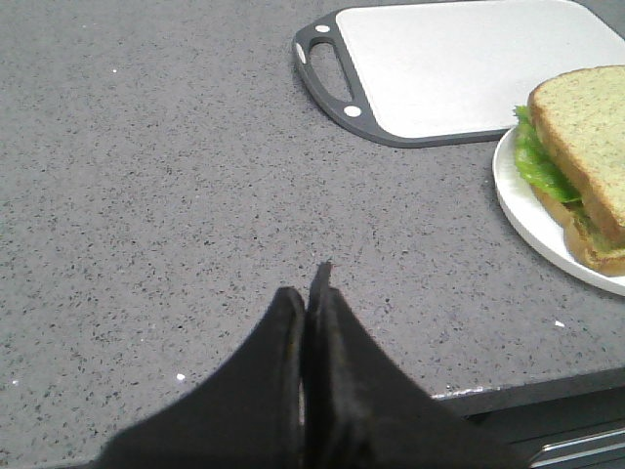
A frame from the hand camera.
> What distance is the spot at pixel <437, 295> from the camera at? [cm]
~30.6 centimetres
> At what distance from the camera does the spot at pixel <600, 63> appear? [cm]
~48.5 centimetres
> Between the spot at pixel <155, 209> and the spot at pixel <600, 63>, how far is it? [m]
~0.450 metres
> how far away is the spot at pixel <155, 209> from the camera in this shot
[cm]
~35.0 centimetres
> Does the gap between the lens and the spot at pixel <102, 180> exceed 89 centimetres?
no
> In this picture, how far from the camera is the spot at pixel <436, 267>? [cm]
~32.0 centimetres
